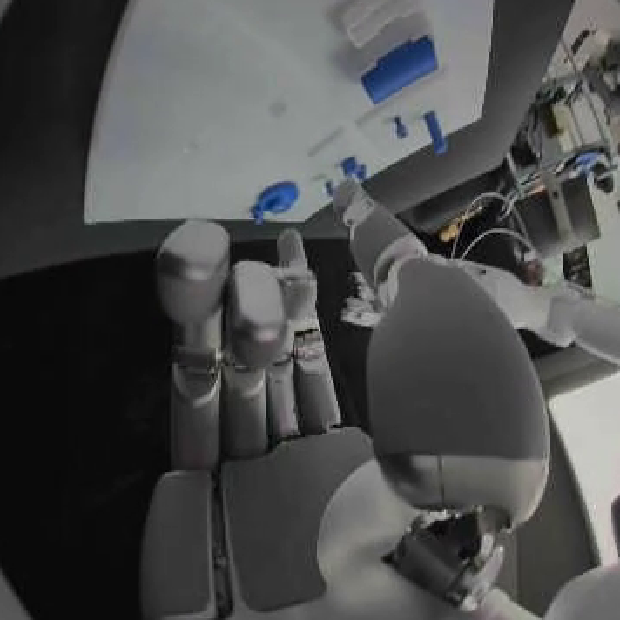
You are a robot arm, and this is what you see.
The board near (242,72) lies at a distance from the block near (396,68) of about 0.114 m.
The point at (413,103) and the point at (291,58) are 0.155 m apart.
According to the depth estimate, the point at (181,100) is 0.127 m from the camera.
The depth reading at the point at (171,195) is 0.230 m.
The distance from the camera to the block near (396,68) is 0.131 m.
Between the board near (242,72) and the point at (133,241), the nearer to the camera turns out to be the board near (242,72).
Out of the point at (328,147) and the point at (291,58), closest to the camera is the point at (291,58).
